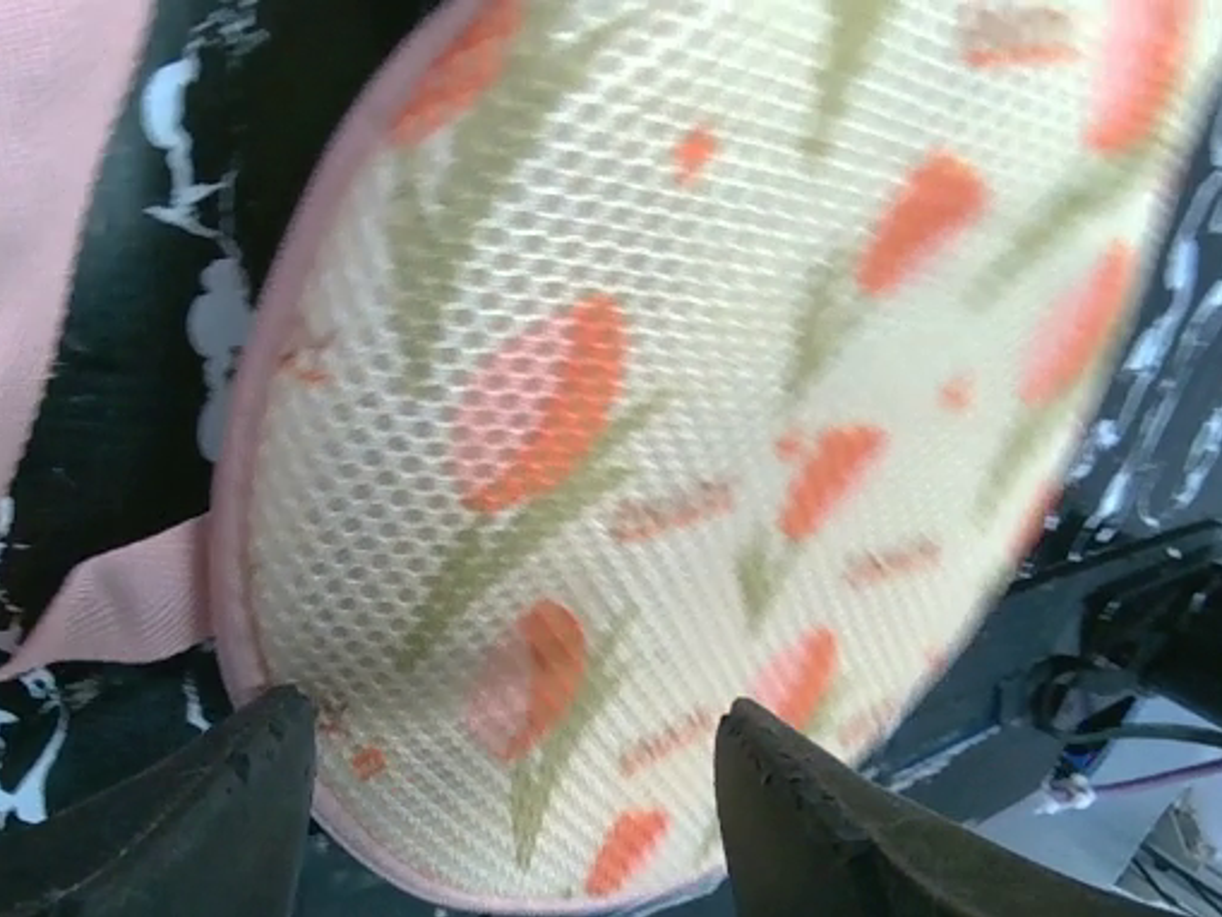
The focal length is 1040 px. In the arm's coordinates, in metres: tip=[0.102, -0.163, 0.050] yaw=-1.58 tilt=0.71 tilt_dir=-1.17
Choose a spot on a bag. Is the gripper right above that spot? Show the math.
Bag: at (704, 286)
Going straight down, the gripper lands at: (482, 685)
Gap right in the picture ≈ 0.034 m
Gap up in the picture ≈ 0.053 m
Picture right, in the arm's axes = (cos(yaw), sin(yaw)) = (cos(-1.58), sin(-1.58)) = (-0.009, -1.000)
Picture up, in the arm's axes = (-sin(yaw), cos(yaw)) = (1.000, -0.009)
Move = gap right · picture right + gap up · picture up = 0.034 · (-0.009, -1.000) + 0.053 · (1.000, -0.009) = (0.053, -0.034) m
New position = tip + move = (0.102, -0.163) + (0.053, -0.034) = (0.155, -0.197) m
Distance to move = √(0.053² + (-0.034)²) = 0.063 m
Lined up (within 0.02 m)? 0.063 ≥ 0.02, so no
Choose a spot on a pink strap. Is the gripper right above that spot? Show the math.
Pink strap: at (46, 54)
Going straight down, the gripper lands at: (482, 685)
Gap right in the picture ≈ -0.032 m
Gap up in the picture ≈ 0.084 m
Picture right, in the arm's axes = (cos(yaw), sin(yaw)) = (cos(-1.58), sin(-1.58)) = (-0.009, -1.000)
Picture up, in the arm's axes = (-sin(yaw), cos(yaw)) = (1.000, -0.009)
Move = gap right · picture right + gap up · picture up = -0.032 · (-0.009, -1.000) + 0.084 · (1.000, -0.009) = (0.084, 0.031) m
New position = tip + move = (0.102, -0.163) + (0.084, 0.031) = (0.186, -0.132) m
Distance to move = √(0.084² + 0.031²) = 0.090 m
Lined up (within 0.02 m)? 0.090 ≥ 0.02, so no
